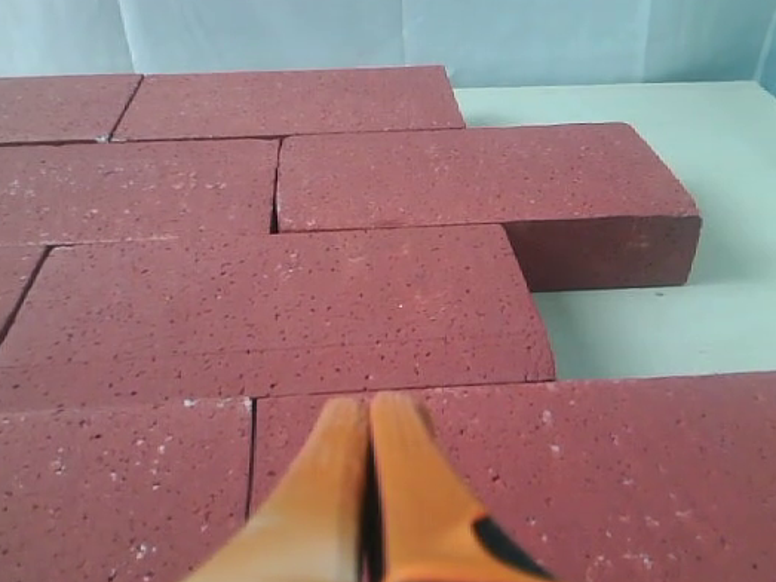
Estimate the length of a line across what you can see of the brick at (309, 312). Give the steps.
Actual size ≈ 23.5 cm
Opposite edges: (11, 328), (533, 301)
Apparent size = √((533 − 11)² + (328 − 301)²) = 523 px
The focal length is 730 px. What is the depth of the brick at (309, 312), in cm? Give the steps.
Distance from the camera = focal length × actual size / apparent size = 730 × 23.5 / 523 = 32.8 cm
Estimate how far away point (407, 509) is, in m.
0.08
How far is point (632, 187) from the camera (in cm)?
42.0
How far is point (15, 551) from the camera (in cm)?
23.8
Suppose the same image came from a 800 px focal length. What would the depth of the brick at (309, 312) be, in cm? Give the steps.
Distance from the camera = focal length × actual size / apparent size = 800 × 23.5 / 523 = 35.9 cm
